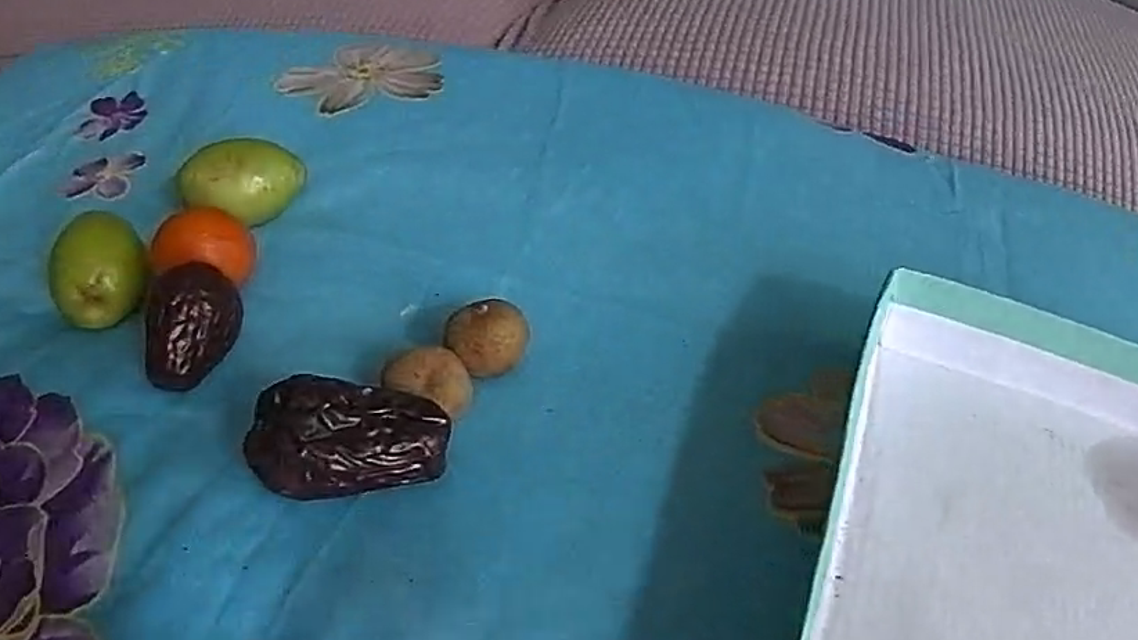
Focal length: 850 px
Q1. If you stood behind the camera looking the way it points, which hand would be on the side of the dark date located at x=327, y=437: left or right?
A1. Left

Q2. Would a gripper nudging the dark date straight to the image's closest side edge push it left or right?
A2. Left

